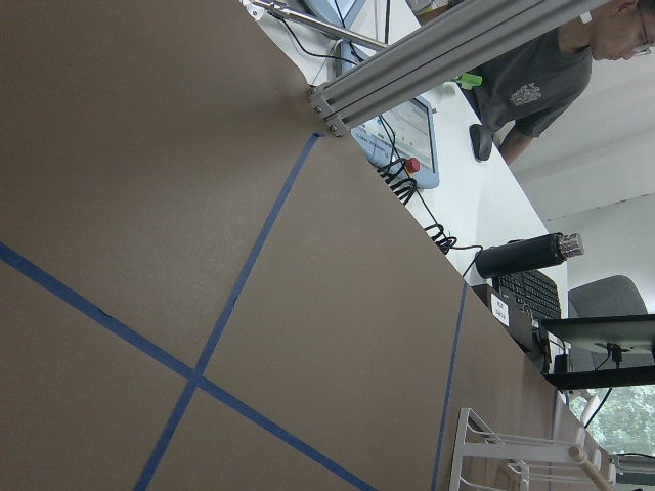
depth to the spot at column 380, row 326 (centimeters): 62.5
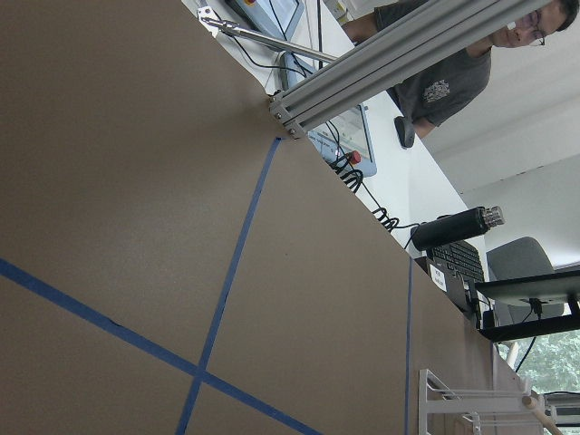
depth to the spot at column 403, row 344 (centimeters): 71.0
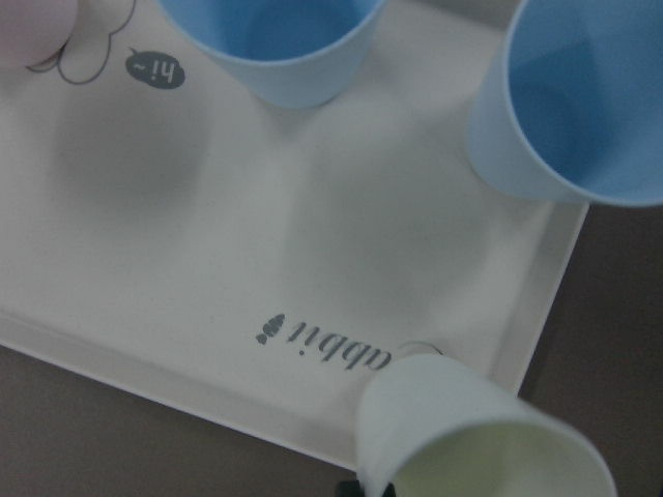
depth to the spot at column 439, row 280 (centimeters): 21.9
